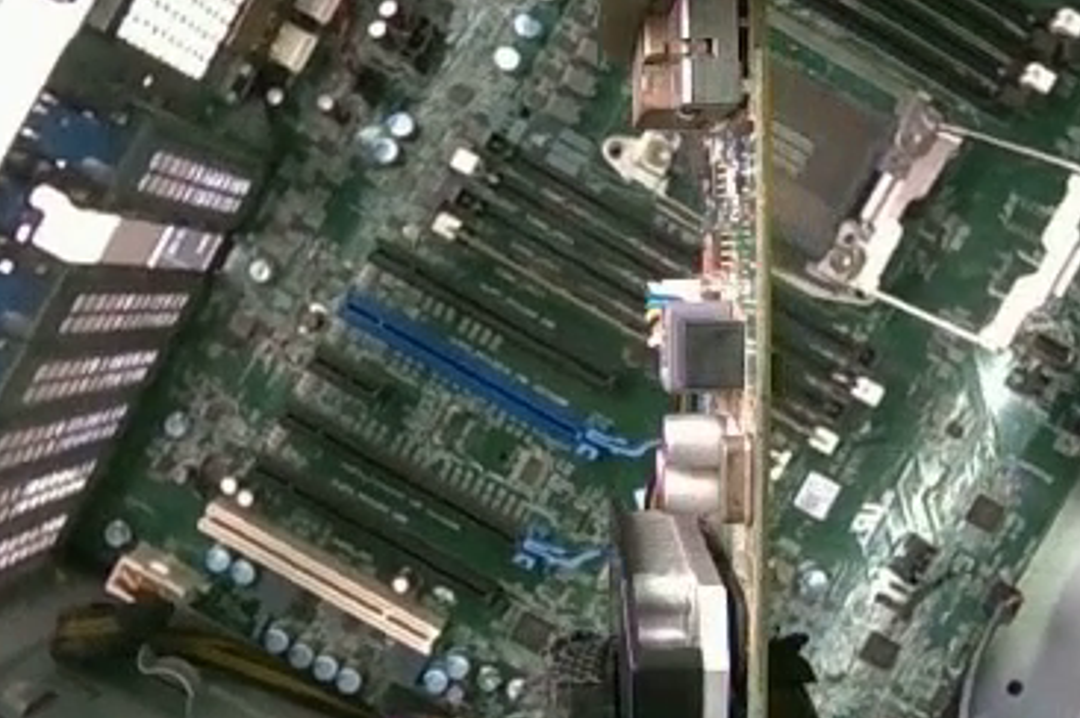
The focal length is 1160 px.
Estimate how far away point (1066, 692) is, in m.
0.405
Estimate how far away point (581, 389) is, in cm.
38.2
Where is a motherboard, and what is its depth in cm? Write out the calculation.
Pixel: (395, 439)
Edge pixels: (215, 83), (1043, 532)
Size in pixels = sqrt((1043 - 215)^2 + (532 - 83)^2) = 942 px
Actual size ≈ 30.5 cm
Distance = focal length * actual size / size in pixels = 1160 * 30.5 / 942 = 37.6 cm
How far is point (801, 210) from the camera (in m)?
0.381
